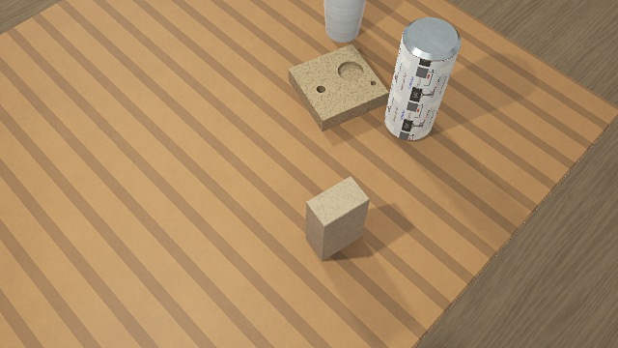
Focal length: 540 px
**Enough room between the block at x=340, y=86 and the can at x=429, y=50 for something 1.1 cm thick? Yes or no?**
no

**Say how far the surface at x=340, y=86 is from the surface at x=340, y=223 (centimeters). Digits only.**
19.4

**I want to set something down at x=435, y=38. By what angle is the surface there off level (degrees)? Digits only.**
0

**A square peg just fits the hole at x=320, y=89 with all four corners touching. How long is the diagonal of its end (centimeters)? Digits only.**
1.0

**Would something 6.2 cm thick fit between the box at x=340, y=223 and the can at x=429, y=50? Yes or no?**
yes

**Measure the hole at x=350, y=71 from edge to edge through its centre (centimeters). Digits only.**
2.9

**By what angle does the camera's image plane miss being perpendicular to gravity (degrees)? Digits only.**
30

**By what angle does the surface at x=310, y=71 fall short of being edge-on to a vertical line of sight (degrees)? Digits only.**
90

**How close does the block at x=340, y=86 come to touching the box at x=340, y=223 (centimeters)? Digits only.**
10.4

